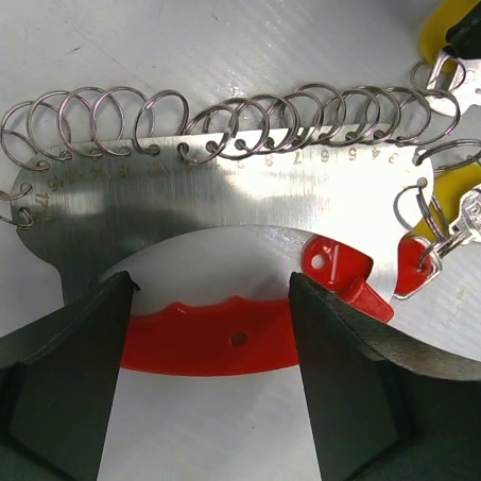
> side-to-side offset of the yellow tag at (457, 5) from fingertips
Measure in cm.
Right by 9.3 centimetres.
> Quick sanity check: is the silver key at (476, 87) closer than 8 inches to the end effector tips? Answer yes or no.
Yes.
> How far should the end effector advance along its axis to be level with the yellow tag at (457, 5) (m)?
0.075 metres.
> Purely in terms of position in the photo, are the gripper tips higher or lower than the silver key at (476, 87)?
Lower.
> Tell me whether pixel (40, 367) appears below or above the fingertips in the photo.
Below.
